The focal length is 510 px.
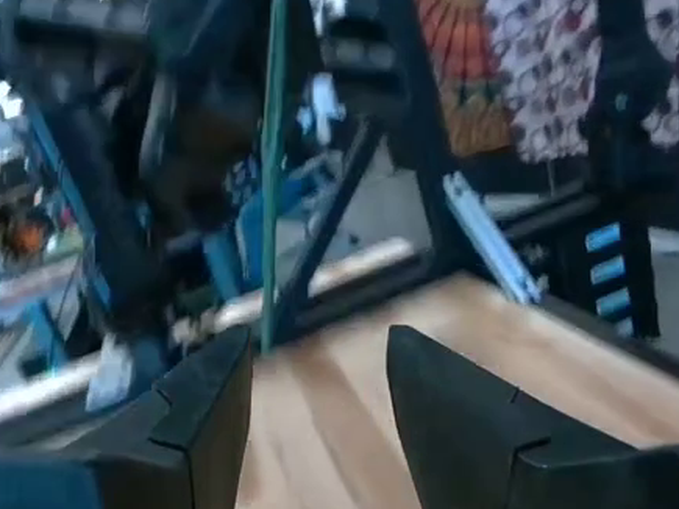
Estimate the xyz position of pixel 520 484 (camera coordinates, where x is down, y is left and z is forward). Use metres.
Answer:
(0.027, -0.021, 0.061)

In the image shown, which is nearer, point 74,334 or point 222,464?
point 222,464

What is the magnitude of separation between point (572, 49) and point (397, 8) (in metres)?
2.532

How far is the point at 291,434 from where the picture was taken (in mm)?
404

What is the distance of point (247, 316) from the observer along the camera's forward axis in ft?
1.997

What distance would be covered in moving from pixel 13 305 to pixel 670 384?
1583mm

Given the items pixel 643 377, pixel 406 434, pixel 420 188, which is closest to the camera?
pixel 406 434

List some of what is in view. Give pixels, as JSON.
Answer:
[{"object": "single thin green stem", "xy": [275, 150]}]

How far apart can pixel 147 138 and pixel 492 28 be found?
10.792ft

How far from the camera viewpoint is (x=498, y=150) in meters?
3.353

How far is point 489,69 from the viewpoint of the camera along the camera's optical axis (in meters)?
3.281

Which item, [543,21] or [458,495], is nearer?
[458,495]

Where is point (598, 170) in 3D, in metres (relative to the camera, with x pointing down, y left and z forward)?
(-0.101, -0.311, 0.652)

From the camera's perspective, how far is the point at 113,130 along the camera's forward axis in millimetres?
302

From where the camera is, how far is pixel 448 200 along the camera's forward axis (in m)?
0.562

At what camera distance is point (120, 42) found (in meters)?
0.212

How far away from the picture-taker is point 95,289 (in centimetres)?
46.6

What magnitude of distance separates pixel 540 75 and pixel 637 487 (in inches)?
127.09
